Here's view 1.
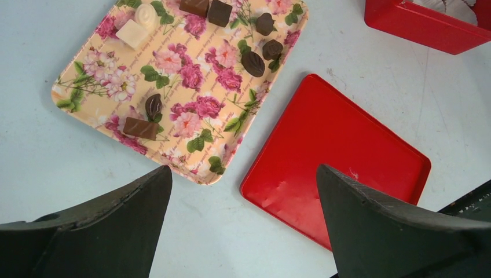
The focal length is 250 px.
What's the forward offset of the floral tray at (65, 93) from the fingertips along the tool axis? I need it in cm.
13.9
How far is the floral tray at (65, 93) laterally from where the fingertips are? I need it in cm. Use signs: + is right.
-20.4
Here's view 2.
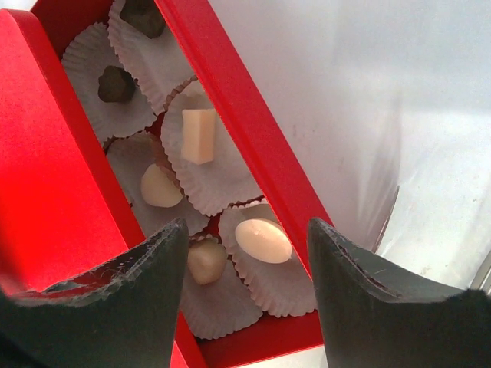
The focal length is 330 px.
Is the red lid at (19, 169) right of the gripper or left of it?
left
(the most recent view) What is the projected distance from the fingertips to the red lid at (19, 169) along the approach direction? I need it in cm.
5.5
